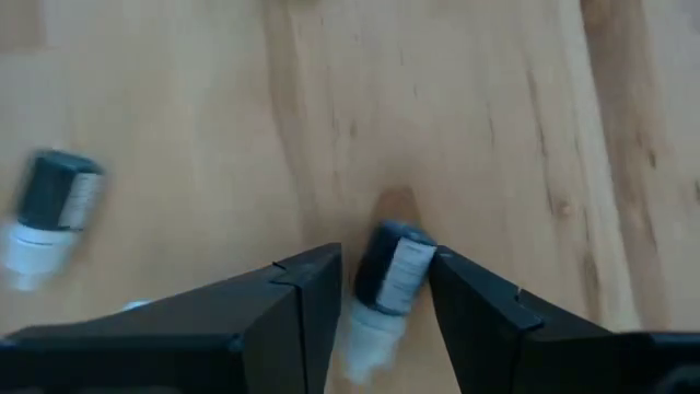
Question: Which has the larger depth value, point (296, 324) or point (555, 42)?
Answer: Point (555, 42).

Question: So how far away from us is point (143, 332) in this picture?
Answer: 4.5 cm.

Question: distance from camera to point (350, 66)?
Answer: 11.2 cm.

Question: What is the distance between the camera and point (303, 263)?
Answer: 8.7 cm.

